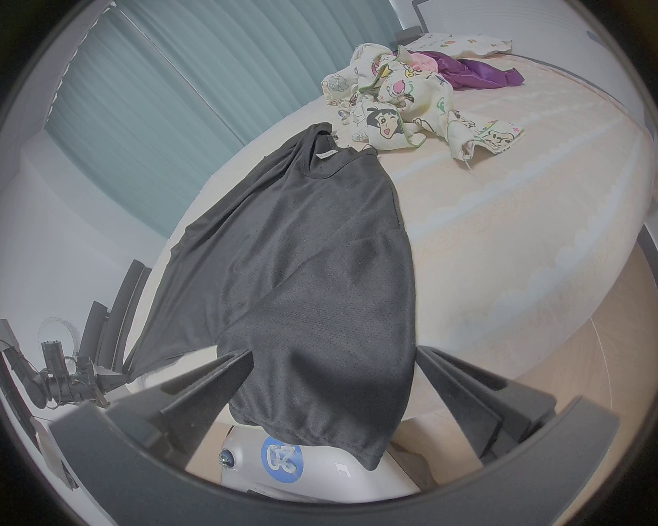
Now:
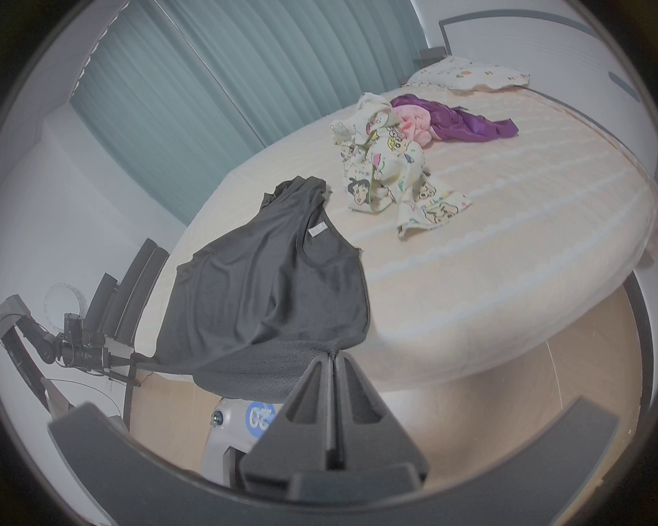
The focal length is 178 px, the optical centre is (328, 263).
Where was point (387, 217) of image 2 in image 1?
[429, 151]
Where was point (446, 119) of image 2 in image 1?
[454, 65]
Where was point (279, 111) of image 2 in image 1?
[257, 108]
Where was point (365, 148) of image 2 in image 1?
[374, 89]
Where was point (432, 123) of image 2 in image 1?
[440, 70]
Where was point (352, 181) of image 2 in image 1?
[372, 111]
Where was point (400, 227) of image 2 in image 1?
[464, 147]
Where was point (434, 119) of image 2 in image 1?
[441, 65]
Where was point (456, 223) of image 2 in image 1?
[518, 148]
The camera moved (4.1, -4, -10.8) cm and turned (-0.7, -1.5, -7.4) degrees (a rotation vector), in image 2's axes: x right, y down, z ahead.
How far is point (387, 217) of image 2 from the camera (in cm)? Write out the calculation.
Same point in image 1: (429, 151)
Lens distortion: too large to triangulate
Depth by eye ≈ 26.6 cm
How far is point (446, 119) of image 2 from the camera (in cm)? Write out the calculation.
Same point in image 1: (454, 65)
Lens distortion: too large to triangulate
Depth by eye ≈ 27.3 cm
